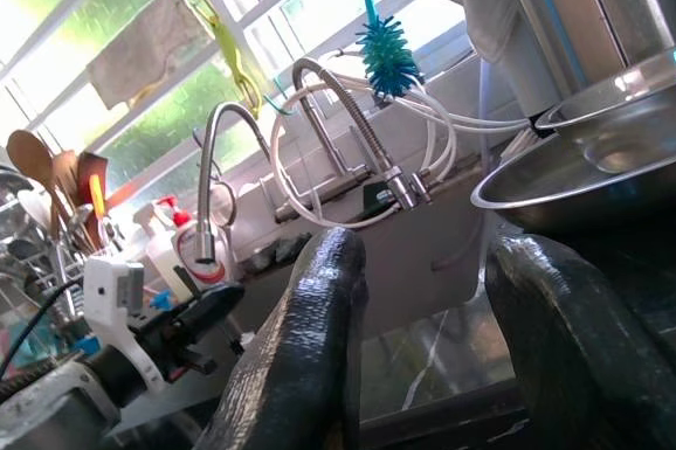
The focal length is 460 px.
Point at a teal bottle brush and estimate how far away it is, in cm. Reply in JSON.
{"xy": [391, 66], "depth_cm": 51.4}
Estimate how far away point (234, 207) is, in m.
0.784
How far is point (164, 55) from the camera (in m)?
0.765
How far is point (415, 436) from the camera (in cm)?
17.5
